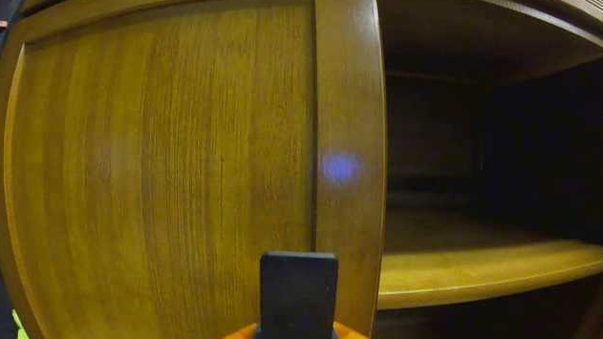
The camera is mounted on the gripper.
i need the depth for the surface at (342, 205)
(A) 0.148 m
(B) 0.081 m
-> A
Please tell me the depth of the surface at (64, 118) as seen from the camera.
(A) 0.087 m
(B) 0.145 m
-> B
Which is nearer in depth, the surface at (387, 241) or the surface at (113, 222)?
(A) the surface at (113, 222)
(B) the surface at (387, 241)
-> A
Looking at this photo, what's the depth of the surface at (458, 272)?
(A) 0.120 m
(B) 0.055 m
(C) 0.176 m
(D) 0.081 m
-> C
